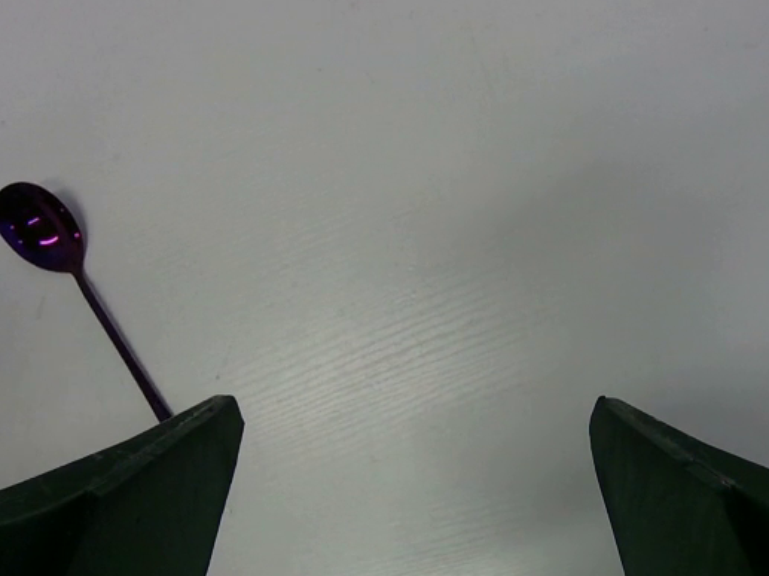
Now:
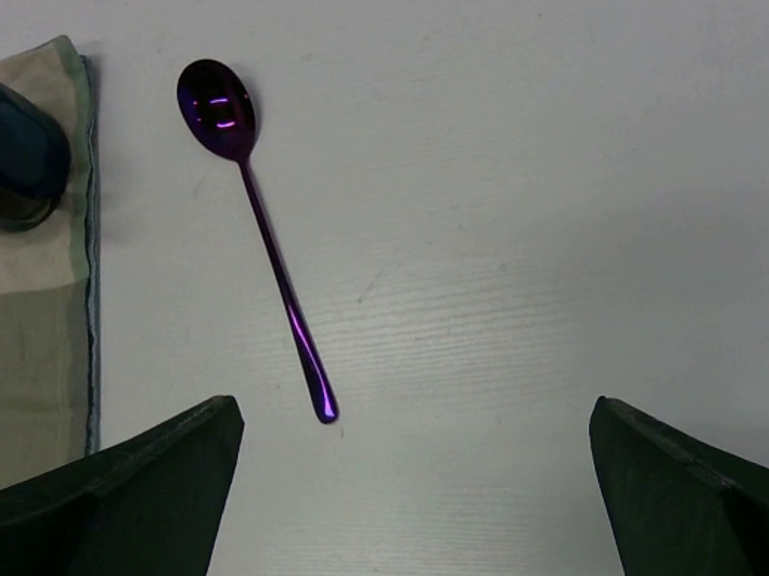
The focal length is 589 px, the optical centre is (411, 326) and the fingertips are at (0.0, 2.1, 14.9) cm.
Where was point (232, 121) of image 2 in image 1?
[55, 235]
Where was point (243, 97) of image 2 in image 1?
[59, 211]
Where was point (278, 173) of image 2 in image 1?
[112, 275]
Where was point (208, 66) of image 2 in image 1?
[18, 188]
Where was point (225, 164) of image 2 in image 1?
[60, 278]
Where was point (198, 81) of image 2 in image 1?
[11, 205]
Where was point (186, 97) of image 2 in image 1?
[3, 223]
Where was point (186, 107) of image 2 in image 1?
[6, 233]
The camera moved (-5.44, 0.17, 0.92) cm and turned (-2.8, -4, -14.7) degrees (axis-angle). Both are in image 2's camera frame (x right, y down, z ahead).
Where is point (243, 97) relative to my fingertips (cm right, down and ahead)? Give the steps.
Match in image 1: (59, 211)
Lens distortion: small
Without the rotation = (59, 211) rotated by (2.8, 4, 14.7) degrees = (151, 107)
Shift in x = 151 - 243 = -92 px
Pixels from centre = 151 - 411 = -260 px
Depth = (focal length * move right - pixels from centre * move ahead) / shift = (589 * (-5.44) - (-260) * 0.92) / (-92) = (-3204.16 - (-239.2)) / (-92) = -2964.96 / (-92) = 32.2 cm
Right of the camera ≈ -9.3 cm
Down from the camera ≈ -12.7 cm
From the fingertips = (right, down, depth) - fingertips = (-9.3, -12.7, 32.2) - (0.0, 2.1, 14.9) = (-9.3, -14.8, 17.3) cm
Between the fingers? no
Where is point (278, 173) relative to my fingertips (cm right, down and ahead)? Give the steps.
Match in image 1: (112, 275)
Lens distortion: small
Without the rotation = (112, 275) rotated by (2.8, 4, 14.7) degrees = (185, 181)
Shift in x = 185 - 278 = -93 px
Pixels from centre = 185 - 411 = -226 px
Depth = (focal length * move right - pixels from centre * move ahead) / shift = (589 * (-5.44) - (-226) * 0.92) / (-93) = (-3204.16 - (-207.92)) / (-93) = -2996.24 / (-93) = 32.2 cm
Right of the camera = (x - centre x) * depth / focal length = (278 - 411) * 32.2 / 589 = -7.3 cm
Down from the camera = (y - centre y) * depth / focal length = (173 - 326) * 32.2 / 589 = -8.4 cm
From the fingertips = (right, down, depth) - fingertips = (-7.3, -8.4, 32.2) - (0.0, 2.1, 14.9) = (-7.3, -10.5, 17.3) cm
Between the fingers? no
